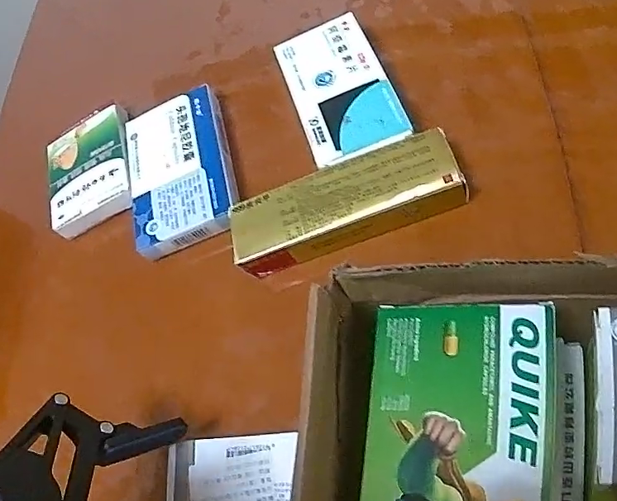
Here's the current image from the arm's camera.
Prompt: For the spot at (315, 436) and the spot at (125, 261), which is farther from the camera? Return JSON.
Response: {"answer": "spot at (125, 261)"}

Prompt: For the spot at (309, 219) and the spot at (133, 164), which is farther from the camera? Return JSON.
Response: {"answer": "spot at (133, 164)"}

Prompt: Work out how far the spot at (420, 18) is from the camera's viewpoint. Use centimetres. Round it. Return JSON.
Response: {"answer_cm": 40}

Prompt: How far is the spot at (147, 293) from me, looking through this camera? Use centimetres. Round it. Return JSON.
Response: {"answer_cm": 39}

